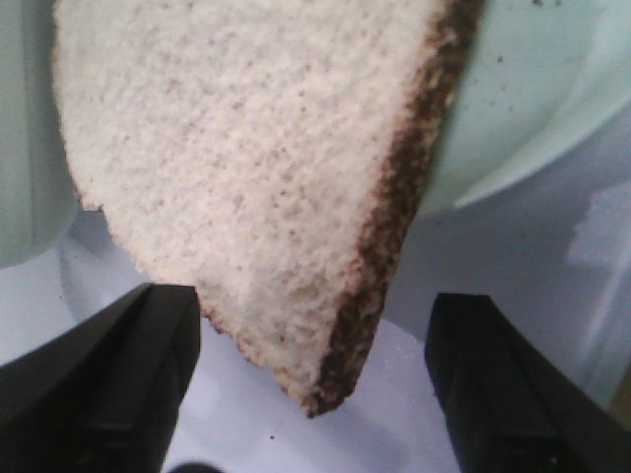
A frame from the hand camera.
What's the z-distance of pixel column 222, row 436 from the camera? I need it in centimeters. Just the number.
22.5

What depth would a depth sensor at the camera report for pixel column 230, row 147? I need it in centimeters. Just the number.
12.8

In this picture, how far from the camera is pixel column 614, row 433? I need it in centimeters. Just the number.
6.9

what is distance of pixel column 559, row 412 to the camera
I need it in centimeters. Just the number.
7.4

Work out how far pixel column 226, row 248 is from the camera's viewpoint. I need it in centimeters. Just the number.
13.4

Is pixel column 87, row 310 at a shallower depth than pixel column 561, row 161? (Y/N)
N

